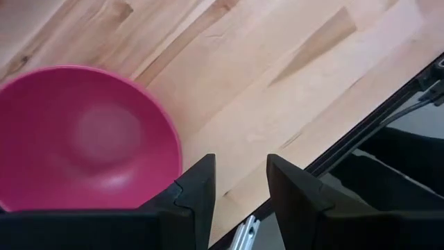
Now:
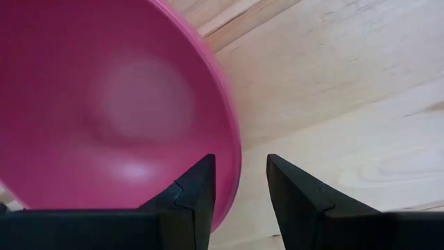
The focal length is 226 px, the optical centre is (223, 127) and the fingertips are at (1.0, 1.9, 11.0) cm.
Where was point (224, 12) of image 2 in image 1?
[145, 60]
